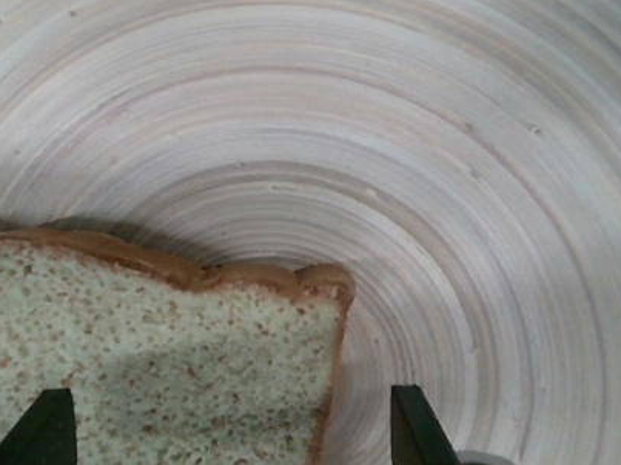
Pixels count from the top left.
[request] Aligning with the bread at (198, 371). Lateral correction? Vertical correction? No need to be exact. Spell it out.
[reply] nine millimetres left, ten millimetres up
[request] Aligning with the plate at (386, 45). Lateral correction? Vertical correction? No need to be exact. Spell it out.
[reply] forty millimetres right, ninety-six millimetres up
